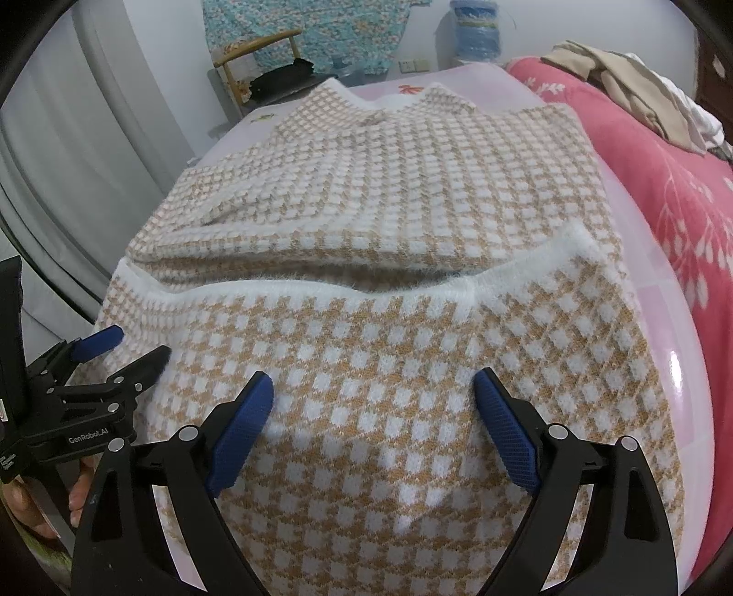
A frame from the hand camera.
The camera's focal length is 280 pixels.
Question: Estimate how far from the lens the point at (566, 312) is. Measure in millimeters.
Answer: 100

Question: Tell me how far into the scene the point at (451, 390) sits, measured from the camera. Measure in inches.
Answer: 4.3

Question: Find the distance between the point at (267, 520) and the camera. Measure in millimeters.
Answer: 85

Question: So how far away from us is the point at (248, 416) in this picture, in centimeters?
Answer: 8.7

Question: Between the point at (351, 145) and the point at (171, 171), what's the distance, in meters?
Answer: 1.650

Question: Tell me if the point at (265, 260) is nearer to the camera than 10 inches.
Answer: yes

